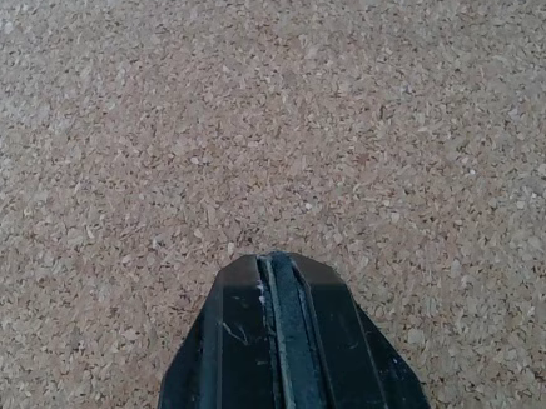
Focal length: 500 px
Operator: If you stretched a string from the point at (535, 300) straight to the point at (504, 99), how long would it be, in millimetres? Answer in JSON.
Robot: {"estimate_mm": 49}
Operator: Determine whether the point at (88, 209) is positioned at a distance of less than 50 millimeters from the camera. Answer in JSON.
Robot: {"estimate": false}
Operator: The point at (535, 300) is how far from the camera, in millimetres? Answer in JSON.
Robot: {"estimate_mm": 101}
Operator: The point at (504, 99) or the point at (362, 334), farther from camera? Answer in JSON.
Robot: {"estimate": "point at (504, 99)"}
